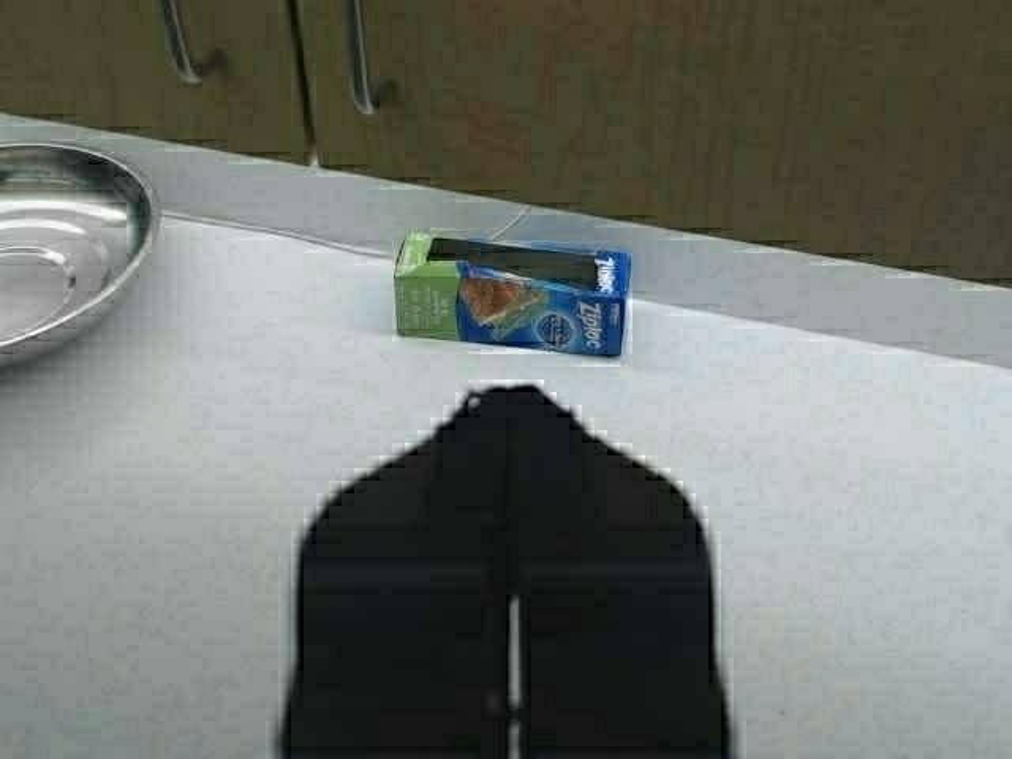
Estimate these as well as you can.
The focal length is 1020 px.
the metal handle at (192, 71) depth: 38.9 cm
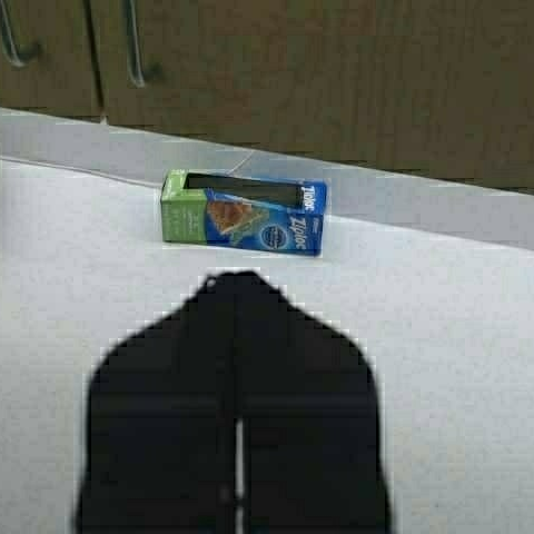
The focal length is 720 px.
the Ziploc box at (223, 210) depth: 74.5 cm
